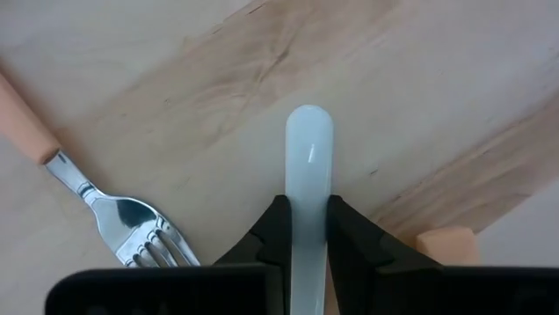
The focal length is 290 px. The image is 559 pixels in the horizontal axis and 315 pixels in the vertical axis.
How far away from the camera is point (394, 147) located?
10.4 centimetres

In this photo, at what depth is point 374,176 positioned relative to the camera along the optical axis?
0.103 m

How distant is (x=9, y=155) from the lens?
0.364 feet

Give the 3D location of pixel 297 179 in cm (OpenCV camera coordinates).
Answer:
(0.6, 0.8, 10.1)

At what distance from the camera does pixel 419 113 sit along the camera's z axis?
4.12 inches

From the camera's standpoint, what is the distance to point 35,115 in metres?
0.113

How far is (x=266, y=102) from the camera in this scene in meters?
0.109

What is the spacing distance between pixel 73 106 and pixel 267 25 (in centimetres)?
8.4

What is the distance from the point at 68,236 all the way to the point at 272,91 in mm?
94

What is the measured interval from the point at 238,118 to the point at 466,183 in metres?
0.087

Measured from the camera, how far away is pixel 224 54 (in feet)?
0.366

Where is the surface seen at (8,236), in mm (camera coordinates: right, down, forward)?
(-103, 30, 109)

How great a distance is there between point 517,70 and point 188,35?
0.126 metres

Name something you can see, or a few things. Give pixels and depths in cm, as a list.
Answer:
- orange handle (24, 118): 10.9 cm
- pale silver-white fork (309, 175): 10.1 cm

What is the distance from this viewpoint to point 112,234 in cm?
10.6
